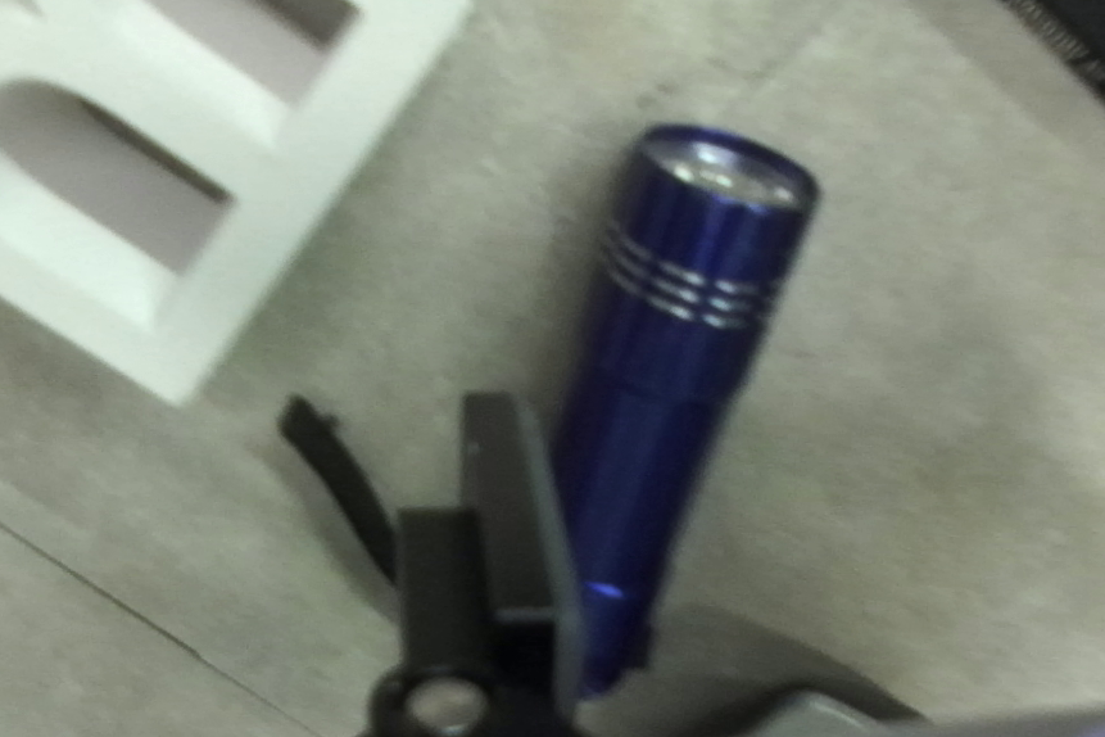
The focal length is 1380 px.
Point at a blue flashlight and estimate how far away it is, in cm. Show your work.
Location: (671, 371)
Endpoints: (570, 381), (715, 436)
Span in the image = sqrt((715 - 570)^2 + (436 - 381)^2) = 155 px
Physical span: about 2.2 cm
Distance = focal length * physical span / span in the image = 1380 * 2.2 / 155 = 19.6 cm
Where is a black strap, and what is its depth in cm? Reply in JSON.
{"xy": [338, 470], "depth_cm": 22.1}
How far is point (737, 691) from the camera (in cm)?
24.0
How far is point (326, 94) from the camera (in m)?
0.151
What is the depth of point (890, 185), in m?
0.190
